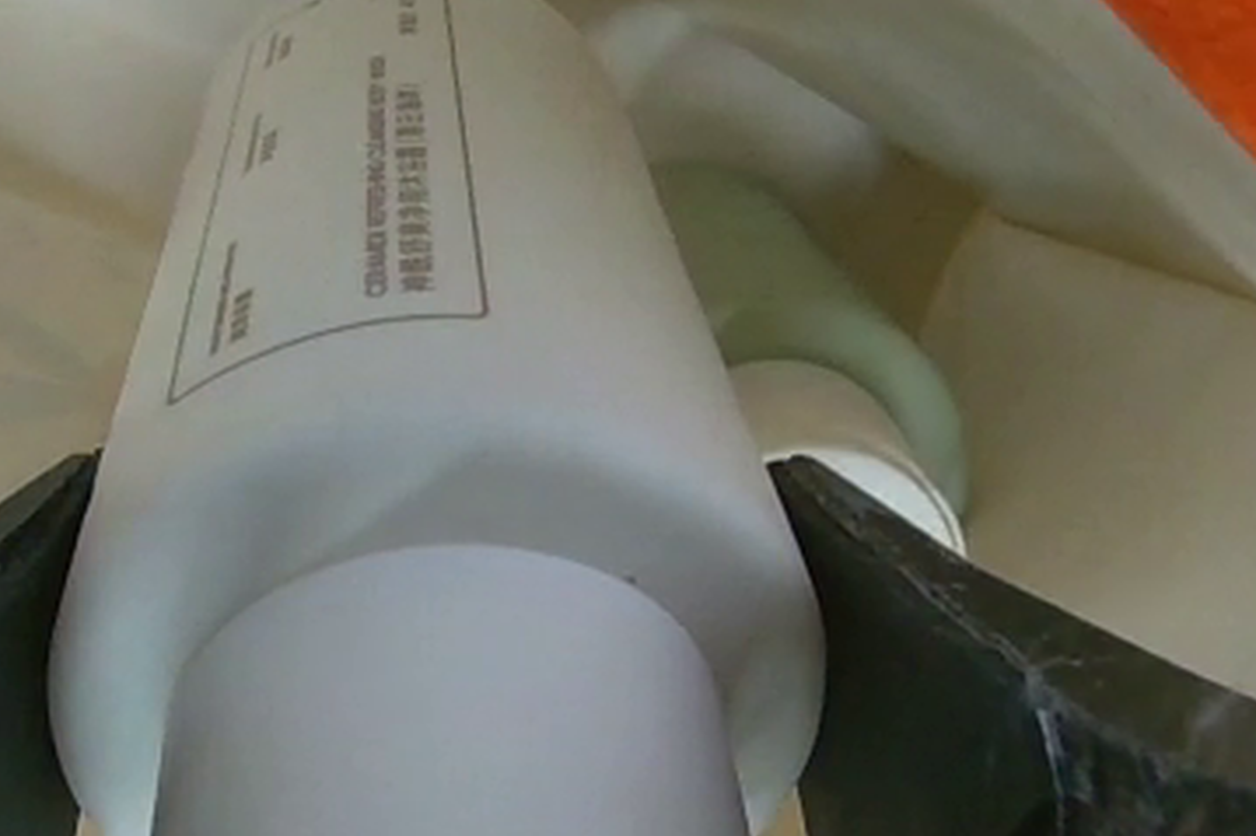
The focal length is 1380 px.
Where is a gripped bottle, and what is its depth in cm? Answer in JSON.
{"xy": [442, 466], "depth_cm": 10.6}
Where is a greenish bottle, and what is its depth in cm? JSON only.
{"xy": [834, 327], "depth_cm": 22.9}
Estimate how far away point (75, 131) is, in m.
0.34
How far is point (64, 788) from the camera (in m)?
0.12
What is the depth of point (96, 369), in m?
0.29
